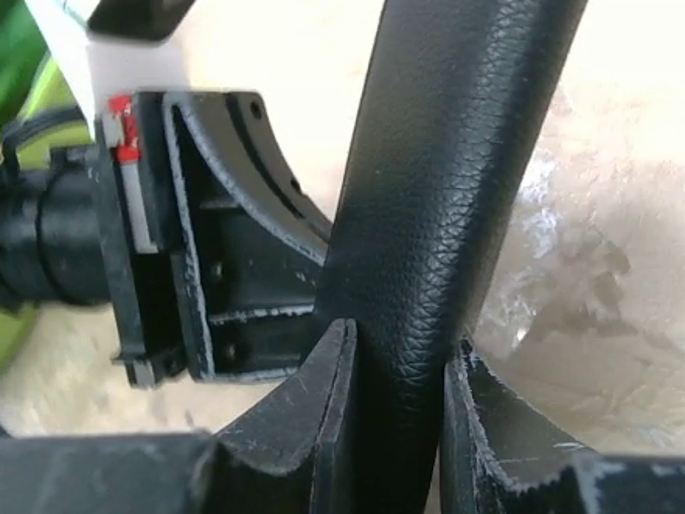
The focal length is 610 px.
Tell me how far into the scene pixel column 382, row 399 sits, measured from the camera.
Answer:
12.5 centimeters
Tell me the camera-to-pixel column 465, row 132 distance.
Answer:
11.5 centimeters
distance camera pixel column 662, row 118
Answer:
22.7 centimeters
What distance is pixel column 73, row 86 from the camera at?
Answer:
19.5 centimeters
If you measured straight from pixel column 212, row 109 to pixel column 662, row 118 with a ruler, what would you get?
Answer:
16.9 centimeters
